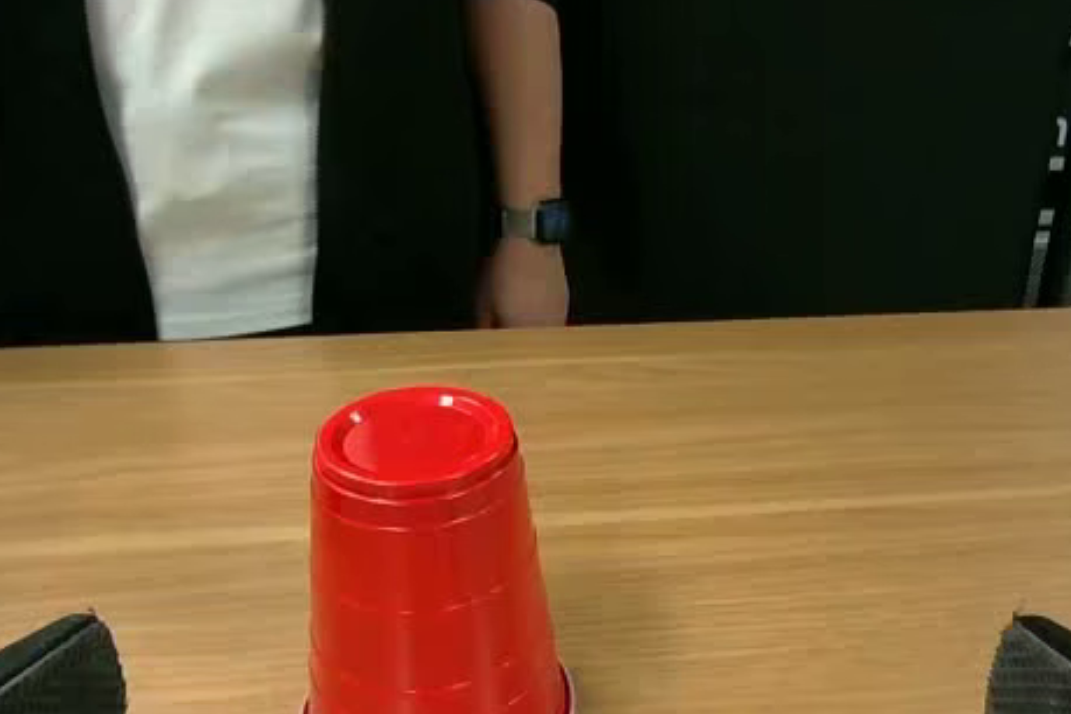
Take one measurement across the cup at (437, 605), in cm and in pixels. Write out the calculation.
True size ≈ 7.2 cm
Edge pixels: (311, 605), (547, 605)
Size in the image = 547 - 311 = 236 px
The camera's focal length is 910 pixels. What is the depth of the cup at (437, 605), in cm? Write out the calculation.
Distance from the camera = focal length * true size / size in the image = 910 * 7.2 / 236 = 27.8 cm
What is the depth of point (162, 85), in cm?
60.1
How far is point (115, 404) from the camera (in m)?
0.54
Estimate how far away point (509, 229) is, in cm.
70.7
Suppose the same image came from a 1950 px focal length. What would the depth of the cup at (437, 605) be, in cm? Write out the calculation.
Distance from the camera = focal length * true size / size in the image = 1950 * 7.2 / 236 = 59.5 cm
